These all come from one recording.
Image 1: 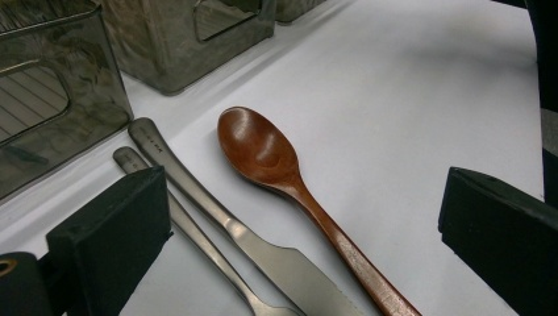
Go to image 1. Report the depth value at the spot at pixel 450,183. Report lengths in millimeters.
81 millimetres
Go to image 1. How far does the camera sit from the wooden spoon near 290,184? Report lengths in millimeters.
169 millimetres
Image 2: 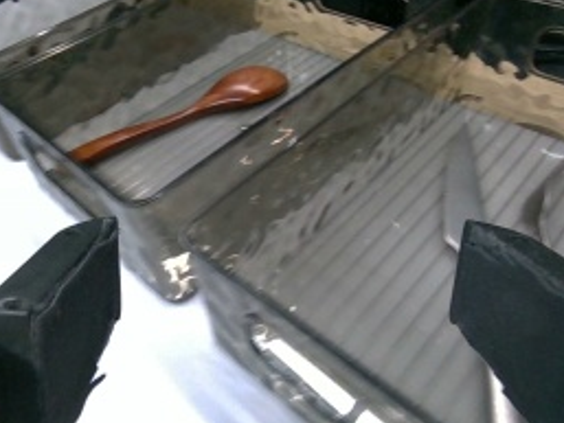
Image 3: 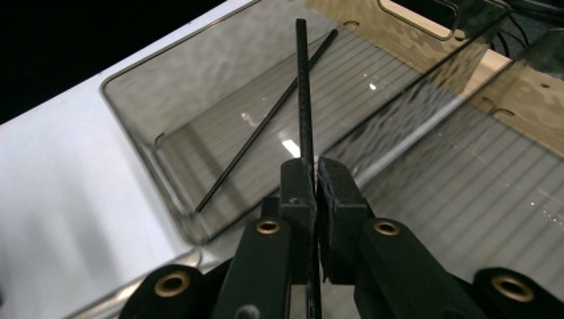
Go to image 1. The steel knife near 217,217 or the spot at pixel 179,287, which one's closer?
the spot at pixel 179,287
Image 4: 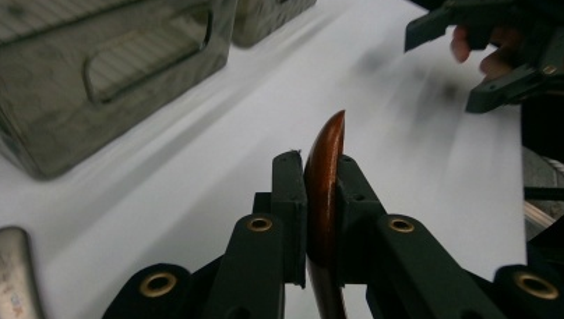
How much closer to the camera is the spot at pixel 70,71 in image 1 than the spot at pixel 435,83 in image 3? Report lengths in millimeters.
44 millimetres
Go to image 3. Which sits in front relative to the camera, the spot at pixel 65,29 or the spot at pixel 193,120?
the spot at pixel 193,120
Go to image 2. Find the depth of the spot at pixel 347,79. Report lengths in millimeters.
254 millimetres
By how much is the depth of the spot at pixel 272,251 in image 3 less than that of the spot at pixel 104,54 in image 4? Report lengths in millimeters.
78 millimetres
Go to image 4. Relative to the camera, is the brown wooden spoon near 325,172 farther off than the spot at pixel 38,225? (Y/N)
N
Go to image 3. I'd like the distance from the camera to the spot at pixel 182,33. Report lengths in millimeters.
363 millimetres
